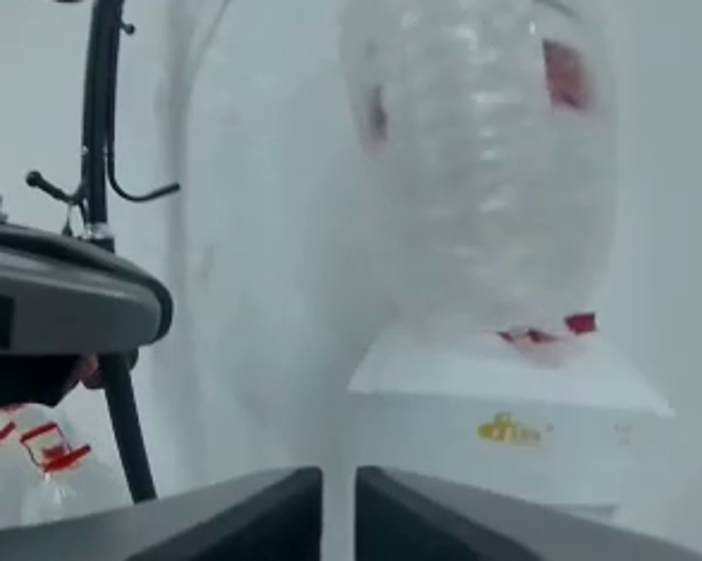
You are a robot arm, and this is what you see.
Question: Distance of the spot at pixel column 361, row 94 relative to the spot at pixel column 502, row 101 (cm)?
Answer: roughly 15.6 cm

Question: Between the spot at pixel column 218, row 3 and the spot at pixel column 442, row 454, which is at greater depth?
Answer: the spot at pixel column 218, row 3

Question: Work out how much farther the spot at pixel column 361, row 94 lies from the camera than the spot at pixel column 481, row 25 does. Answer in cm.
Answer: roughly 10.1 cm

